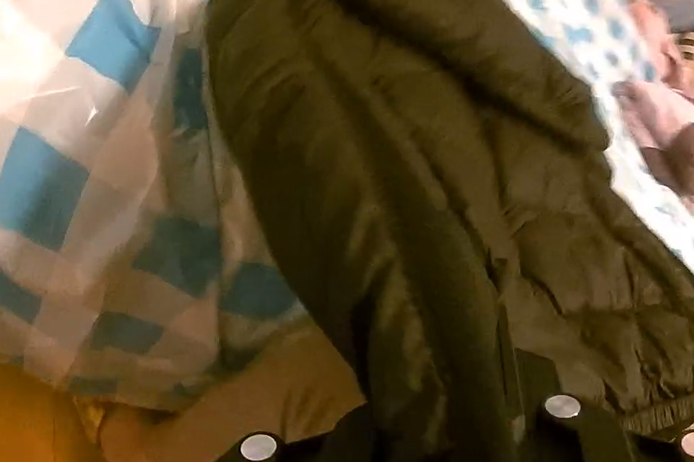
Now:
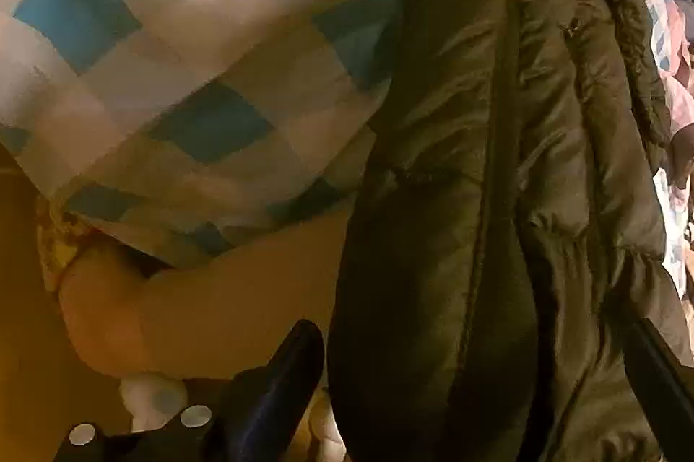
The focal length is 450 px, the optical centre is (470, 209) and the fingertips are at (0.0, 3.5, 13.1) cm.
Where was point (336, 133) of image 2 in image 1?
[206, 321]
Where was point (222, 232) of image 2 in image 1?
[188, 387]
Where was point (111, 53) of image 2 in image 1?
[41, 309]
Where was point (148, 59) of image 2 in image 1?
[60, 310]
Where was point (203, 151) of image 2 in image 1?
[135, 347]
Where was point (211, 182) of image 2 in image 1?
[156, 362]
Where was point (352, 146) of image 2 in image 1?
[225, 326]
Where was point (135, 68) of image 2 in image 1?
[58, 317]
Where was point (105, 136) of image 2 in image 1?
[66, 352]
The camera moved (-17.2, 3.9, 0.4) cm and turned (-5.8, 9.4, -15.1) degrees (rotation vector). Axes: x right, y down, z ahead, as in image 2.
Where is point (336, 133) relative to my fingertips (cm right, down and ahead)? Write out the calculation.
Match in image 1: (206, 321)
Lens distortion: too large to triangulate
Depth by eye ~ 24.5 cm
Right of the camera ~ -7.6 cm
Down from the camera ~ -4.4 cm
From the fingertips = (right, down, depth) - fingertips = (-7.6, -4.4, 24.5) - (0.0, 3.5, 13.1) = (-7.6, -7.9, 11.4) cm
Is that point where the fingertips would close? no
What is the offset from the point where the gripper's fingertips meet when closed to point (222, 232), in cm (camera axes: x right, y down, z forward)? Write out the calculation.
Match in image 1: (188, 387)
Lens distortion: too large to triangulate
Depth by eye ~ 30.5 cm
Right of the camera ~ -18.9 cm
Down from the camera ~ 1.7 cm
From the fingertips = (right, down, depth) - fingertips = (-18.9, 1.7, 30.5) - (0.0, 3.5, 13.1) = (-18.9, -1.8, 17.4) cm
Is that point where the fingertips would close? no
